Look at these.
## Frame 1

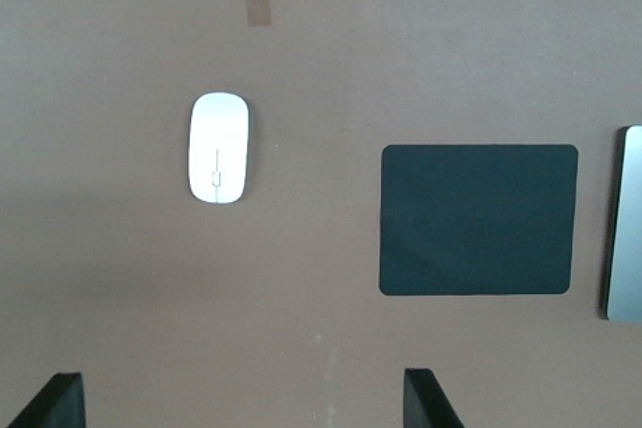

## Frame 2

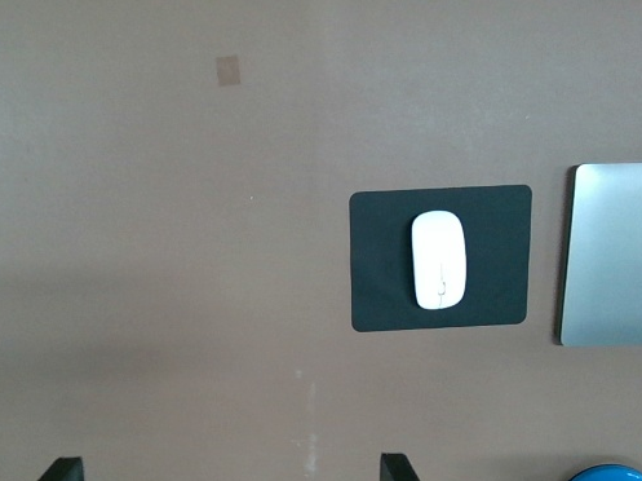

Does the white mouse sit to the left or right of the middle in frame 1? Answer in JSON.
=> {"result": "left"}
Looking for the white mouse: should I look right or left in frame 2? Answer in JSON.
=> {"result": "right"}
